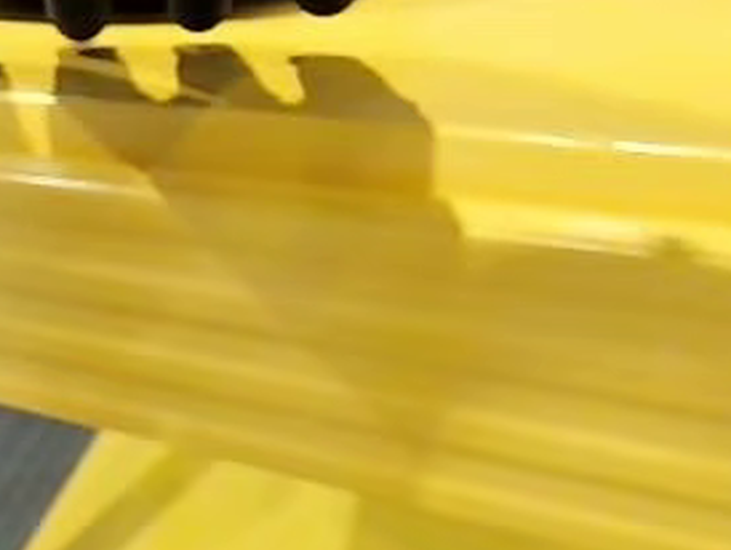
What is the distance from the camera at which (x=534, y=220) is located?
129mm

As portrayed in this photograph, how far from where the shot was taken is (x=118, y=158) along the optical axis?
0.144 meters

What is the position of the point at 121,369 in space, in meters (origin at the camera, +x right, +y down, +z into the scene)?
(-0.046, 0.019, 0.159)

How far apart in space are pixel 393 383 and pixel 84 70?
0.081m

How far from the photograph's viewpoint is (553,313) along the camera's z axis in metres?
0.133

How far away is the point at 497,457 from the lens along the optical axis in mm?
150

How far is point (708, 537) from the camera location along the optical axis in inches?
5.91

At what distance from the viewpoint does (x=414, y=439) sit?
0.499 feet

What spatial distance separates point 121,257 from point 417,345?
0.171ft

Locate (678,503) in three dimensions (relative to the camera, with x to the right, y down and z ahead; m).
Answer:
(0.045, 0.034, 0.147)

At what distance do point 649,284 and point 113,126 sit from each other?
3.42 inches

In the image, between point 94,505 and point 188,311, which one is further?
point 94,505

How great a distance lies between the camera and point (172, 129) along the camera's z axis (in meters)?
0.142

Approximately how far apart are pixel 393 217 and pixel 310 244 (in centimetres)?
1.4

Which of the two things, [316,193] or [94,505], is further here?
[94,505]

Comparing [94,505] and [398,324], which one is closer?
[398,324]

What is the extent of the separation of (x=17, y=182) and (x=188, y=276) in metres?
0.035

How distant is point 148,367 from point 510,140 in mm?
76

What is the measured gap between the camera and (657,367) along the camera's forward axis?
0.134 metres

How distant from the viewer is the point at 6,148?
147mm

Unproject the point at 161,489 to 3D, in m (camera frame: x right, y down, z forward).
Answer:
(-0.134, 0.142, 0.559)
